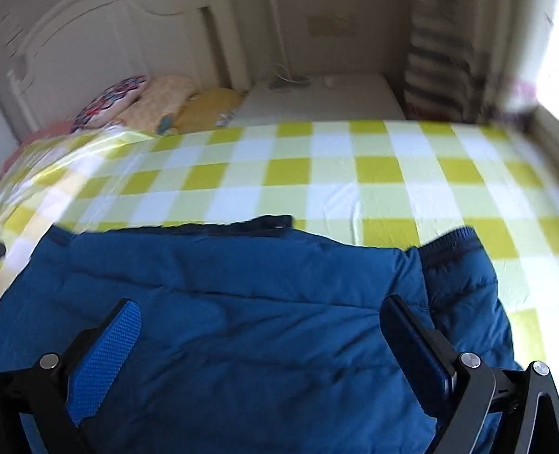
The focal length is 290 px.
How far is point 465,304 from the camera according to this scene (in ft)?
0.464

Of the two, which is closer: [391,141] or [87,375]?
[87,375]

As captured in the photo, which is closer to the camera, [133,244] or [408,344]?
[408,344]

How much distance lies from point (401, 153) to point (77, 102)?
1.509 metres

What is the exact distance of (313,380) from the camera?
0.436 feet

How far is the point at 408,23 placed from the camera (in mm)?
751

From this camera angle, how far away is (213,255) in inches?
7.35

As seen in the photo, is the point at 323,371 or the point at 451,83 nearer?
the point at 323,371

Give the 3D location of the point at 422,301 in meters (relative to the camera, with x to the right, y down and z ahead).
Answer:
(0.090, 0.046, 0.162)

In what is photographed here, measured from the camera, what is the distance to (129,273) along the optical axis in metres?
0.200

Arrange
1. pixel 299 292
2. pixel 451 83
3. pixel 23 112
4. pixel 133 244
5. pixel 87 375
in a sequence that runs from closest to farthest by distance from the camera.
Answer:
1. pixel 87 375
2. pixel 299 292
3. pixel 133 244
4. pixel 451 83
5. pixel 23 112

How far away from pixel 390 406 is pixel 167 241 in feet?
0.598

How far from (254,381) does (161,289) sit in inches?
3.63

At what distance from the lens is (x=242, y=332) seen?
0.156 meters

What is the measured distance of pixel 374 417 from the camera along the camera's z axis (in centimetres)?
11.4

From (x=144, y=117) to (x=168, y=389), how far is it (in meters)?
0.888

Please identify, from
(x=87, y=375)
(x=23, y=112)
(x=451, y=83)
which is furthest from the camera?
(x=23, y=112)

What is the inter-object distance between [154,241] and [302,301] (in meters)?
0.121

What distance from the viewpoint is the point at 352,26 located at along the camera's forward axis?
2.653 feet

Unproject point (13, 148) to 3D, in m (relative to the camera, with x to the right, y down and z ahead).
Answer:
(-1.857, -0.551, 1.327)

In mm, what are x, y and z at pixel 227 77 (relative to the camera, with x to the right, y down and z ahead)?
(-194, -576, 993)

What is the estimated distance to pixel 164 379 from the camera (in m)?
0.139

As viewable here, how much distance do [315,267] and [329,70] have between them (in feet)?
3.238
